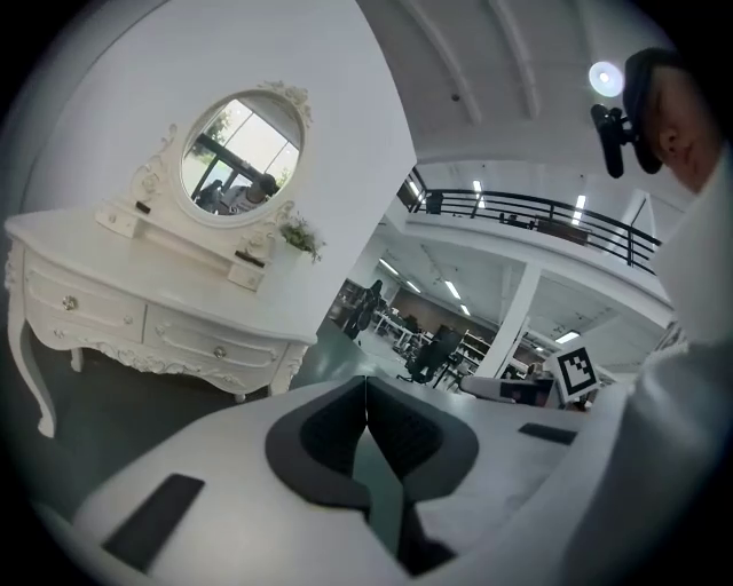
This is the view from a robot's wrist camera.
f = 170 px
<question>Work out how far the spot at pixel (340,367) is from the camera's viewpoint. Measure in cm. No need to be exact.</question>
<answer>197</answer>
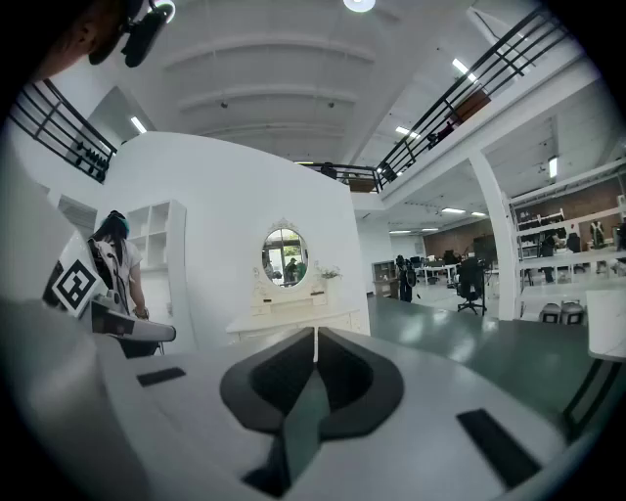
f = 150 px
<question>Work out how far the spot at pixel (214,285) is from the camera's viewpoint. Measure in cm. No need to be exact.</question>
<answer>112</answer>
